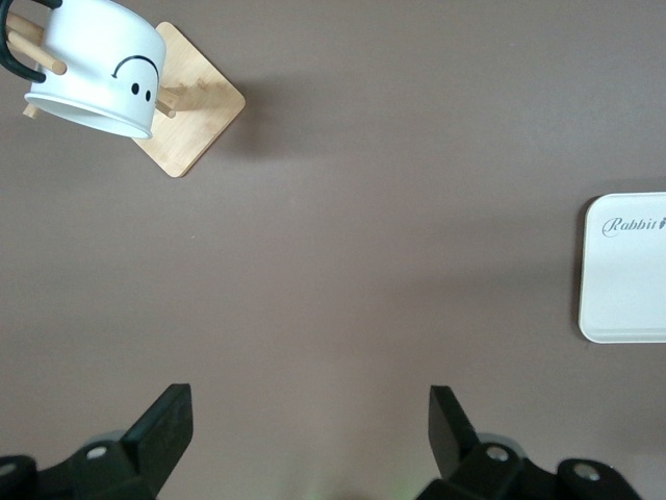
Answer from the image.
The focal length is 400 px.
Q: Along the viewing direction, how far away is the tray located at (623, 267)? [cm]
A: Maybe 58.6 cm.
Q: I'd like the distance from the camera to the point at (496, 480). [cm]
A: 9.5 cm, roughly.
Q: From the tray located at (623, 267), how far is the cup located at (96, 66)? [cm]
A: Looks like 68.7 cm.
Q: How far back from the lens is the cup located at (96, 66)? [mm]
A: Estimated at 310 mm.
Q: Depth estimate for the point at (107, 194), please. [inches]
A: That's 24.4 in.
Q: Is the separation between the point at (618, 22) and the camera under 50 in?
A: yes
